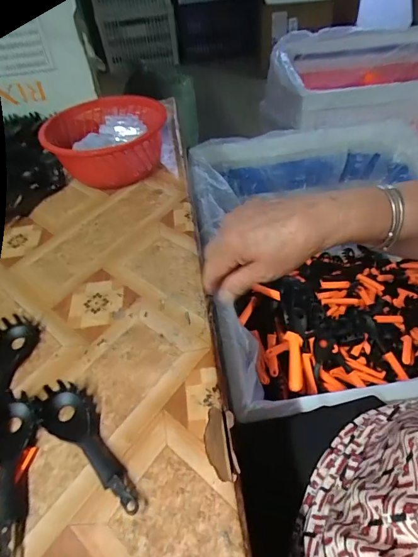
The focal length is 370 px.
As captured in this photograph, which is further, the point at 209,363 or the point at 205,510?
the point at 209,363

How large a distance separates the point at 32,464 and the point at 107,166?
0.373m

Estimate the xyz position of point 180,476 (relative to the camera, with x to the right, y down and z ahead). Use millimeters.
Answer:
(-22, 149, 281)

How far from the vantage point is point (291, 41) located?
180.7 centimetres

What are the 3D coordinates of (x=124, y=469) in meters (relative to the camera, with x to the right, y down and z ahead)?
(-0.064, 0.146, 0.284)

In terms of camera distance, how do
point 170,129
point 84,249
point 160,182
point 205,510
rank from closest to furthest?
point 205,510 < point 84,249 < point 160,182 < point 170,129

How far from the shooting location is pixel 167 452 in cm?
29.3

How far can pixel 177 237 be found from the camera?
467 millimetres

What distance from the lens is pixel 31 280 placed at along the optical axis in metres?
0.438

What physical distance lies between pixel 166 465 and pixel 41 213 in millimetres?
394

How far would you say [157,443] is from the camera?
29.8cm

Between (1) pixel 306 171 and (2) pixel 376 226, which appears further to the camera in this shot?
(1) pixel 306 171

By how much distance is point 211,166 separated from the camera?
3.549 ft

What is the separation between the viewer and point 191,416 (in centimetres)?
31.0

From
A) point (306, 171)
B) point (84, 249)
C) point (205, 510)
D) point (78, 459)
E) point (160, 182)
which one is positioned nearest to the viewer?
point (205, 510)

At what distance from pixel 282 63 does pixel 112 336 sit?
169.7 cm

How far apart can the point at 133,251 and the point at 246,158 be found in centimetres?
78.0

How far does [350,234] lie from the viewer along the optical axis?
1.027 ft

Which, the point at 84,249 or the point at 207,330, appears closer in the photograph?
the point at 207,330

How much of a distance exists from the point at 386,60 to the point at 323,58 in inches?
14.45

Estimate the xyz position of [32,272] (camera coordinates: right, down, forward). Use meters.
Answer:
(-0.211, -0.007, 0.447)

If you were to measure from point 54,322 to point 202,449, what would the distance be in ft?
0.676

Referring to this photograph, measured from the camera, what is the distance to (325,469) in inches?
15.31
